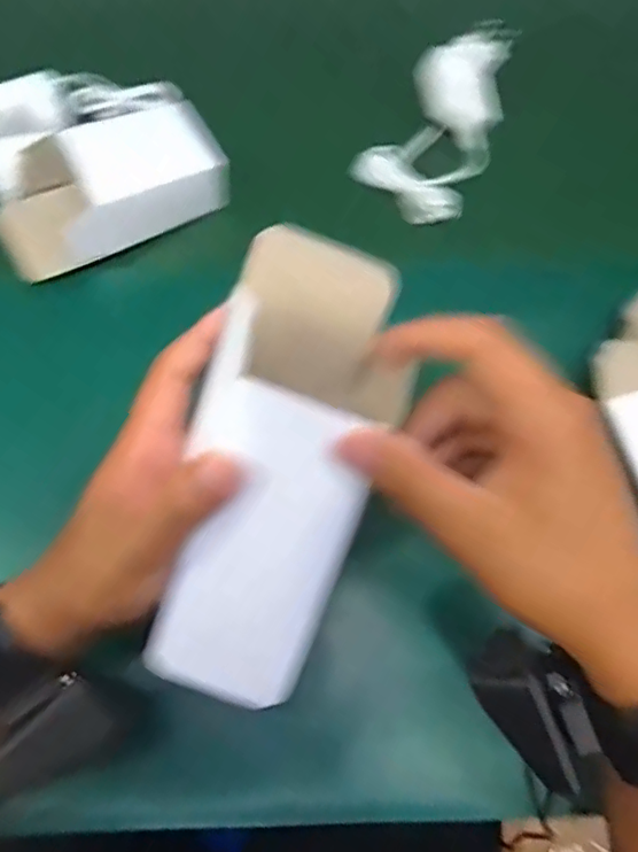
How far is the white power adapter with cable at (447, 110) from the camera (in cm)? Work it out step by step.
Endpoints: (515, 33), (400, 212)
True span ≈ 15.7 cm
Span in pixels = √((515 - 400)² + (212 - 33)²) = 213 px
Focal length ≈ 650 px
Depth = focal length × true span / span in pixels = 650 × 15.7 / 213 = 47.9 cm
